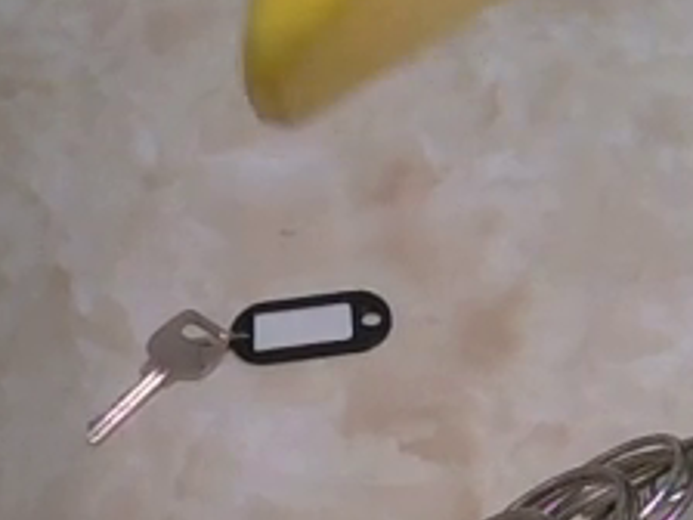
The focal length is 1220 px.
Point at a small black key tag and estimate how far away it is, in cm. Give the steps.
Location: (317, 326)
Opposite edges: (229, 338), (391, 317)
Apparent size = √((391 - 229)² + (338 - 317)²) = 163 px
Actual size ≈ 4.9 cm
Distance from the camera = focal length · actual size / apparent size = 1220 · 4.9 / 163 = 36.7 cm
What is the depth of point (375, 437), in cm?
34.1
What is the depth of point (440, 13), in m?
0.096
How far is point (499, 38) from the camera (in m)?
0.423
